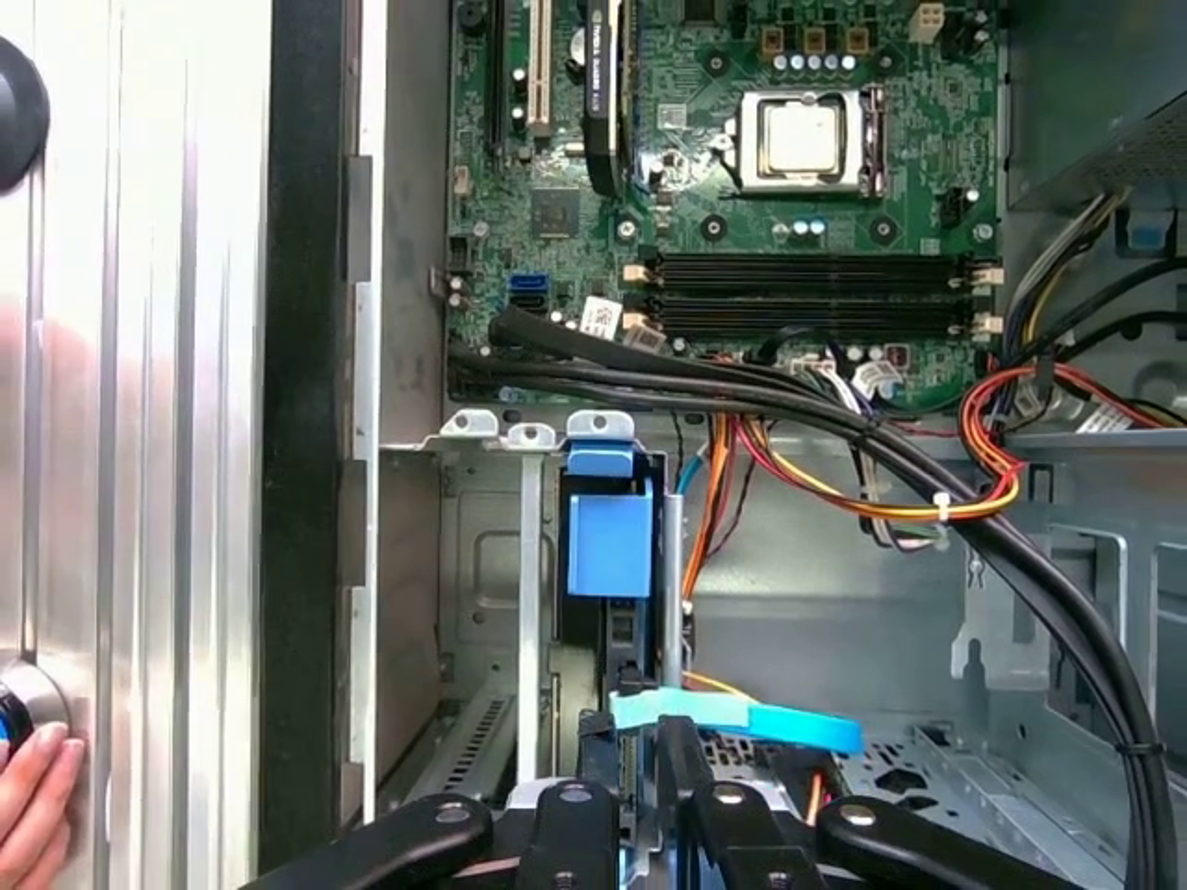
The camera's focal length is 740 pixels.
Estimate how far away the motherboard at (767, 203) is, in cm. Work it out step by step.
True size ≈ 24.6 cm
Opposite edges: (449, 203), (996, 203)
Size in pixels = 996 − 449 = 547 px
Distance from the camera = focal length × true size ÷ size in pixels = 740 × 24.6 ÷ 547 = 33.3 cm
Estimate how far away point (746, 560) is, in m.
0.35
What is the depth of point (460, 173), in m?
0.33
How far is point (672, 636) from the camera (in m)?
0.20
